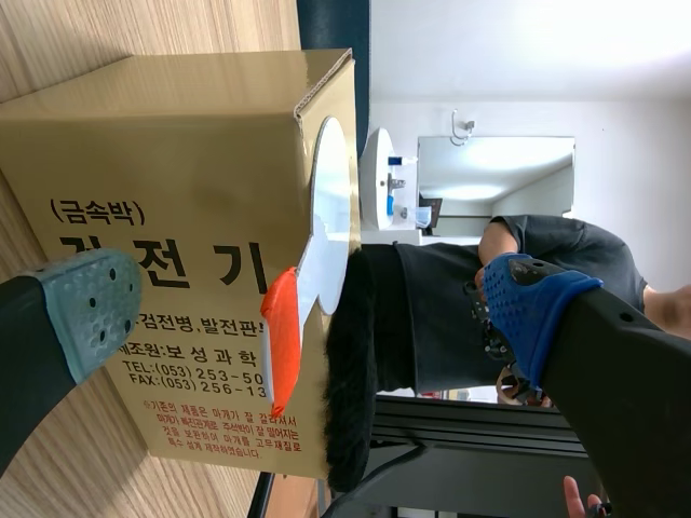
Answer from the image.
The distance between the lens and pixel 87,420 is 17.7 centimeters.
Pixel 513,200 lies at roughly 306.6 centimeters from the camera.
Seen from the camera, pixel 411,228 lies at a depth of 250.9 centimeters.
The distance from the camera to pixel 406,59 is 210.1 centimeters.
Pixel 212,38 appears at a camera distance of 27.3 centimeters.
